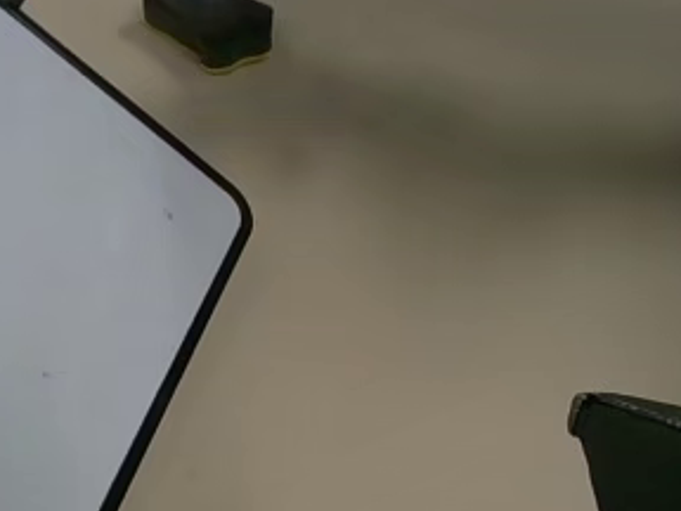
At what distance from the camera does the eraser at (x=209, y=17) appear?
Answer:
Estimated at 0.417 m.
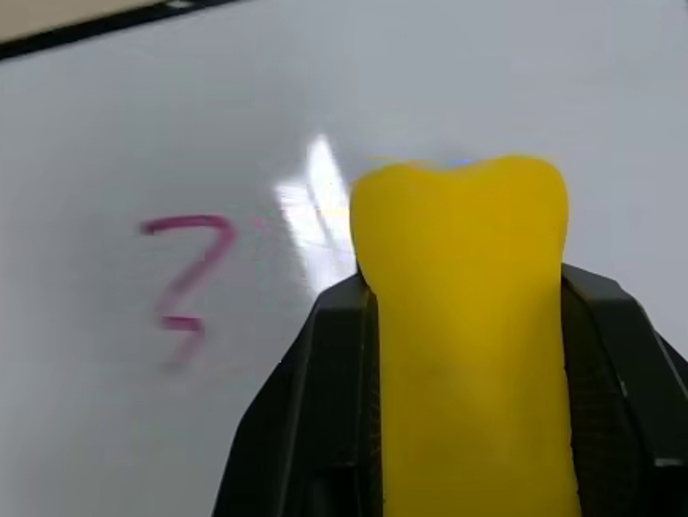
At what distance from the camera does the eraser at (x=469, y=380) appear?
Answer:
Estimated at 0.082 m.
